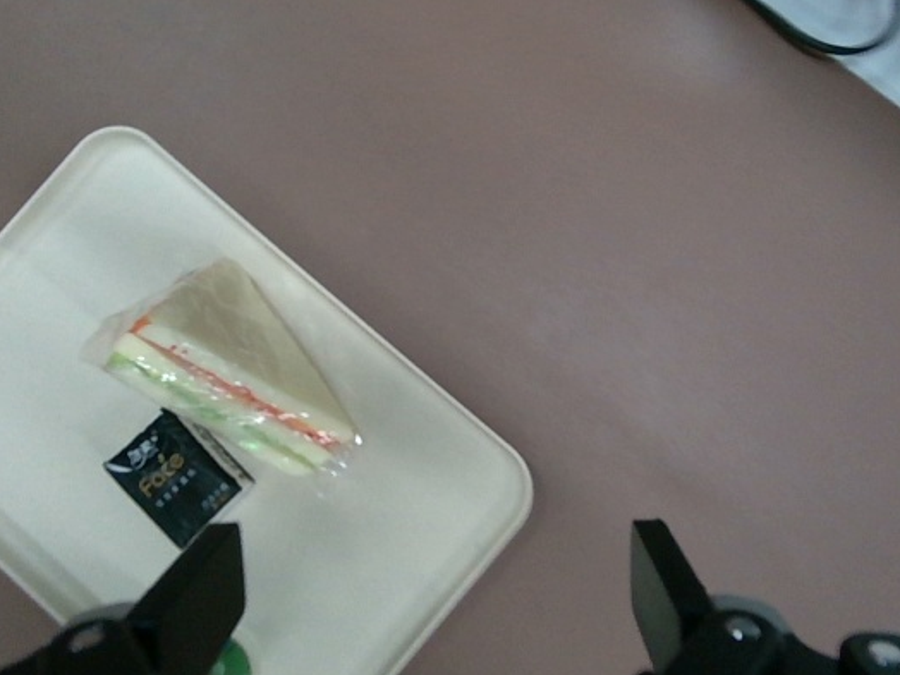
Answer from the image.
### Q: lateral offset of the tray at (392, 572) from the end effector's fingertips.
50 millimeters left

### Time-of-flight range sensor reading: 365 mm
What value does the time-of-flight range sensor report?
The time-of-flight range sensor reports 365 mm.

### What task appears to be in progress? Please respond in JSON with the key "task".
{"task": "handling or arranging food items on a tray"}

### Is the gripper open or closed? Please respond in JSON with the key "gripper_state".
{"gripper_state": "open"}

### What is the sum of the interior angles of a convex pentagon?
540 degrees

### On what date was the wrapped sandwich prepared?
The preparation date of the sandwich cannot be determined from the photo.

